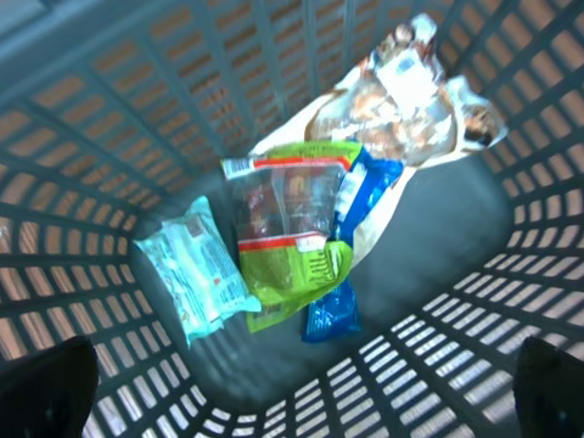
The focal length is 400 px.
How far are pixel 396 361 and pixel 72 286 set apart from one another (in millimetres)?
259

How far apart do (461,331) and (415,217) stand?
14.4cm

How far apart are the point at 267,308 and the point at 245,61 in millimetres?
225

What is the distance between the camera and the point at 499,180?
391 mm

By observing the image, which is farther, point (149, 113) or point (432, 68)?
point (432, 68)

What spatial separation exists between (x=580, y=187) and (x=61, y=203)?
1.305ft

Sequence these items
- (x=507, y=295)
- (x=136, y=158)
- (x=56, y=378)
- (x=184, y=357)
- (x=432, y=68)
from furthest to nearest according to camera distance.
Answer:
1. (x=184, y=357)
2. (x=432, y=68)
3. (x=136, y=158)
4. (x=507, y=295)
5. (x=56, y=378)

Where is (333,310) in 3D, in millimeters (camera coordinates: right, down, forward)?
(39, 85, 365)

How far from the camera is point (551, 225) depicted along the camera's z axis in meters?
0.329

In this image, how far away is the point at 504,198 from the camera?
1.288 ft

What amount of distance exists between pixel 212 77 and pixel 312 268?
0.171 m

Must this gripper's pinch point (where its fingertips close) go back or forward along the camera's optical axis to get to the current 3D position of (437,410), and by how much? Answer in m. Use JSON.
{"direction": "forward", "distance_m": 0.133}

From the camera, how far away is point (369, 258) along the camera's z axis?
1.327 feet

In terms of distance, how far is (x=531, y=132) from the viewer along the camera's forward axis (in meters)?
0.323

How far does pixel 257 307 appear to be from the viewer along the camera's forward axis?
38.9 cm

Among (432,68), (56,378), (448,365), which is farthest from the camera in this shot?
(432,68)

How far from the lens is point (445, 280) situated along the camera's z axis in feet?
1.286

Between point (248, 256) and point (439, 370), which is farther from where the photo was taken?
point (248, 256)

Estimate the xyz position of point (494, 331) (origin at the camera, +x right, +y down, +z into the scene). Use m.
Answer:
(0.136, 0.076, 0.261)

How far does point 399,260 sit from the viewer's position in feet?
1.318

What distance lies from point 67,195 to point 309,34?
0.717 feet

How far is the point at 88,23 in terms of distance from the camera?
0.636ft

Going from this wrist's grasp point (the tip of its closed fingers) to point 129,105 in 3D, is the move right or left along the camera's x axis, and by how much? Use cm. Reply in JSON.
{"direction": "left", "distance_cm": 10.7}

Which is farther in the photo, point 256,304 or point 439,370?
point 256,304

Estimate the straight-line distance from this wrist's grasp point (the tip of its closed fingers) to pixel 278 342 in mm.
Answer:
317

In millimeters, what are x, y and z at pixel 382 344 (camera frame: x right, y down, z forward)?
(82, 113, 354)

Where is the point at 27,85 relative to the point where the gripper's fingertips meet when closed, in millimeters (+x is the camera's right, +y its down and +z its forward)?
(-139, -103, 112)
